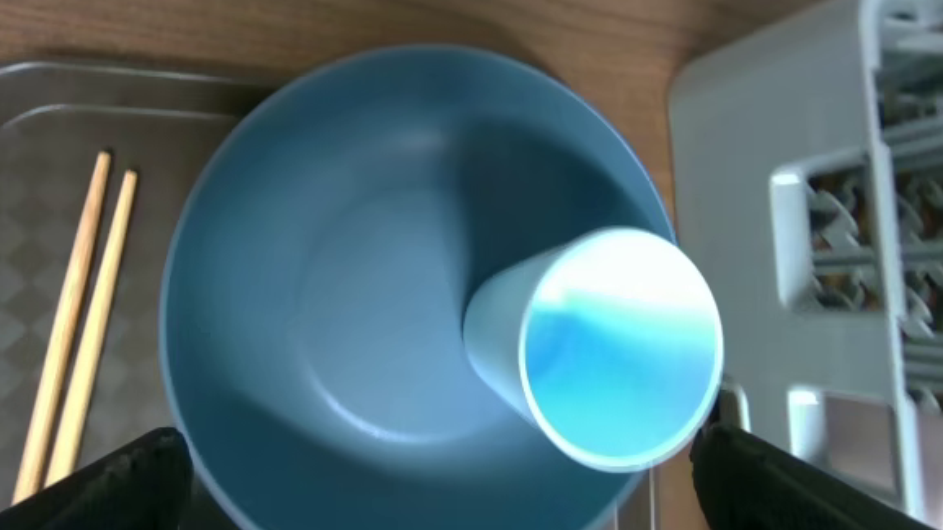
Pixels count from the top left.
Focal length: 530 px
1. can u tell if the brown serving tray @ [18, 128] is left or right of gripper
left
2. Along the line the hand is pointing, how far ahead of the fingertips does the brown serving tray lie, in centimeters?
13.0 cm
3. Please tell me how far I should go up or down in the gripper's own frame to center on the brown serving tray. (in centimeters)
up by 3.2 cm
